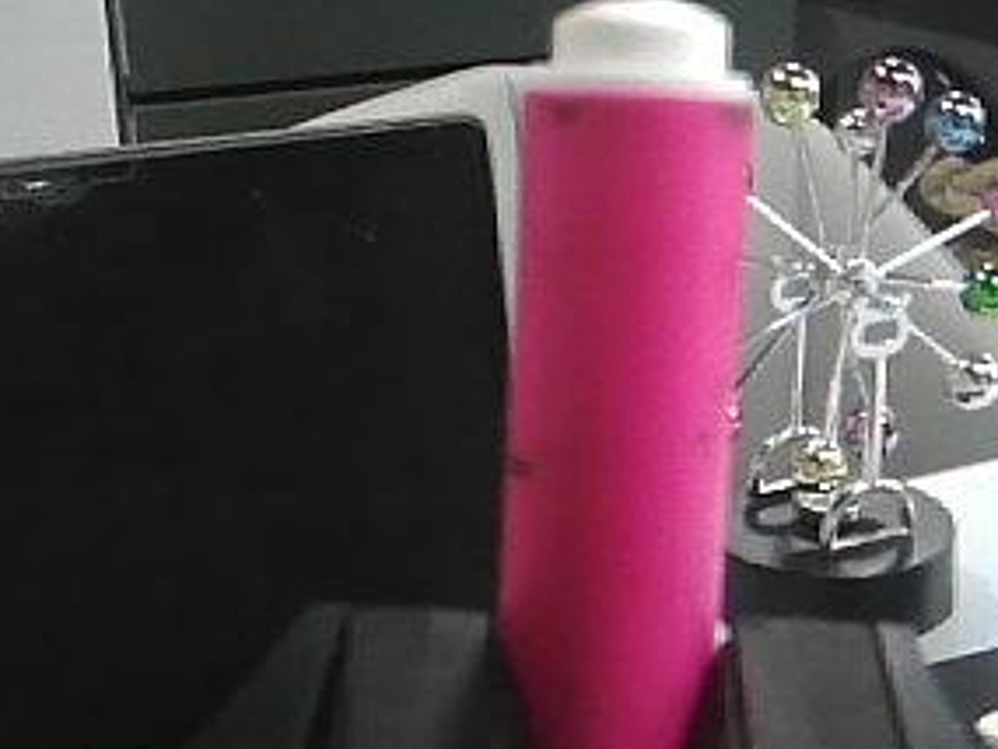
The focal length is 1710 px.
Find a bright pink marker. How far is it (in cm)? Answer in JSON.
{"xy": [639, 113], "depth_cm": 10.0}
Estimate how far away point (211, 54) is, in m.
3.168
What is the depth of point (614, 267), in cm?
10.1
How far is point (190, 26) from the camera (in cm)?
314.0
